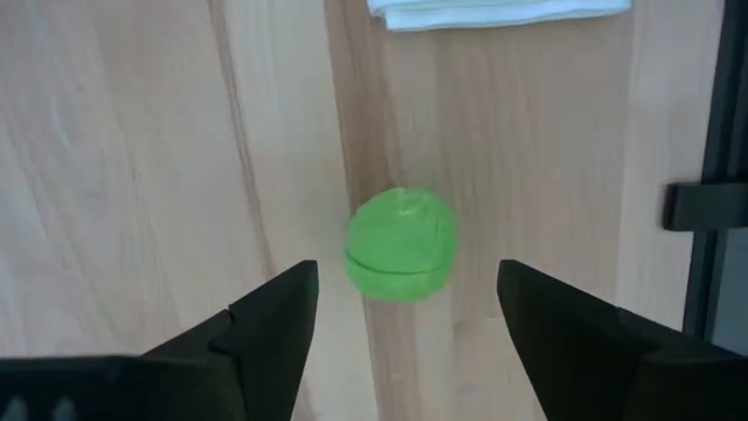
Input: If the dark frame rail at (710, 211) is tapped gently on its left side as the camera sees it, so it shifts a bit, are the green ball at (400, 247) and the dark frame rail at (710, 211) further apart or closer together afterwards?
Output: Further apart.
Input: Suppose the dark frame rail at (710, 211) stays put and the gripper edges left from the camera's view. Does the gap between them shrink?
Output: No.
